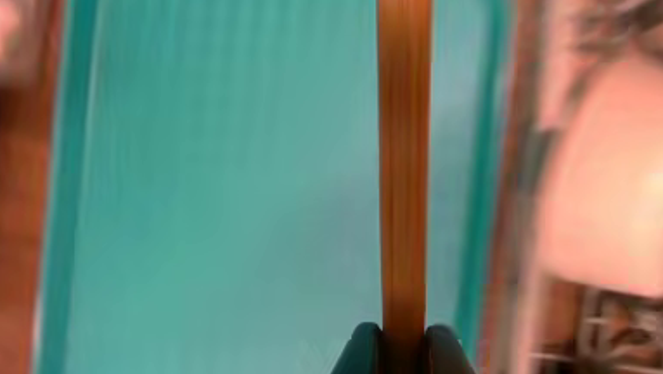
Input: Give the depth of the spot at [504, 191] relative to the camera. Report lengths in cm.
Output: 34.6cm.
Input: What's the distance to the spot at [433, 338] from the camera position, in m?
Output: 0.087m.
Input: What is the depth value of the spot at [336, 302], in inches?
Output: 15.1in.
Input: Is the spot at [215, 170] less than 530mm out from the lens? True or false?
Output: True.
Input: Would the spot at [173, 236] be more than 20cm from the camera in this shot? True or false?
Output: True.
